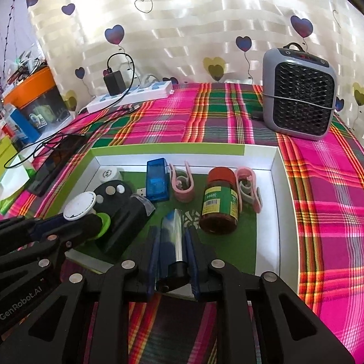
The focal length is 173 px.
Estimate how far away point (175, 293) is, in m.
0.12
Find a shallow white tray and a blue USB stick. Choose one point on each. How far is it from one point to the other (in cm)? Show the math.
Shallow white tray: pixel (274, 168), depth ≈ 16.2 cm
Blue USB stick: pixel (156, 179), depth ≈ 18.2 cm
Offset in the image plane ≈ 12.7 cm
Depth offset = 18.2 - 16.2 = 2.0 cm
Distance = √(offset in the image plane² + depth offset²) = √(12.7² + 2.0²) = 12.9 cm
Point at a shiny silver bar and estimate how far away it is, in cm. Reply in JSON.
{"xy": [173, 238], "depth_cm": 11.1}
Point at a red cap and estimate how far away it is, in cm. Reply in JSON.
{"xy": [222, 175], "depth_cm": 14.9}
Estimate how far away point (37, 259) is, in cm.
7.3
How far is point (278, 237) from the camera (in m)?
0.13
